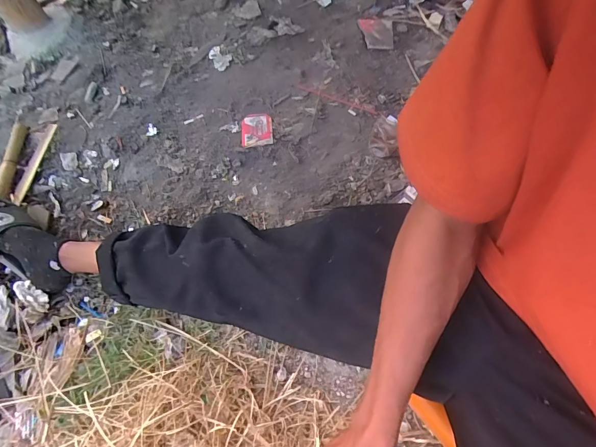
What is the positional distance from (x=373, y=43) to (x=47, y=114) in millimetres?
971

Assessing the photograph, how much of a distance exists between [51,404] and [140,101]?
77.5 centimetres

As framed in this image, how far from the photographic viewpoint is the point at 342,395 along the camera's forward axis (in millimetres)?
595

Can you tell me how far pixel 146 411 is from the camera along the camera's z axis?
567 mm

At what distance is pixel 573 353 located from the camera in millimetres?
235

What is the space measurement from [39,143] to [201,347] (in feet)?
2.536

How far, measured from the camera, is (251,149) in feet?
2.788

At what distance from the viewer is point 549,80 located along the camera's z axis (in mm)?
171

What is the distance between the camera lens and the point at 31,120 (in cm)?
103.0

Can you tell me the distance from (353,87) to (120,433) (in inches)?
35.04

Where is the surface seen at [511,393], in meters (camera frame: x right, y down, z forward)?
(0.181, 0.144, 0.297)

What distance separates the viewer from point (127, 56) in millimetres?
1156

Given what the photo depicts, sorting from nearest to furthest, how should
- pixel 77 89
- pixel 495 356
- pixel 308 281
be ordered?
pixel 495 356 < pixel 308 281 < pixel 77 89

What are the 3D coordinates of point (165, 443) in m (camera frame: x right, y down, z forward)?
(-0.205, 0.340, 0.541)

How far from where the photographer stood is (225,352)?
644mm

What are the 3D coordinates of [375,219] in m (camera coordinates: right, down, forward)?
(0.093, -0.005, 0.419)

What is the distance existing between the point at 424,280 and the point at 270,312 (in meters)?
0.232

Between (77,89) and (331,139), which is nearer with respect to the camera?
(331,139)

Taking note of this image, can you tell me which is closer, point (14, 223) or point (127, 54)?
point (14, 223)

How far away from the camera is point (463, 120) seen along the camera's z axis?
8.67 inches

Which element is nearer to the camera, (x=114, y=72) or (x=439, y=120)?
(x=439, y=120)

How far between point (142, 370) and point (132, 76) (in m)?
0.889

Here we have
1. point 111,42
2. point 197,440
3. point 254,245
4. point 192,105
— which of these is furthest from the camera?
point 111,42
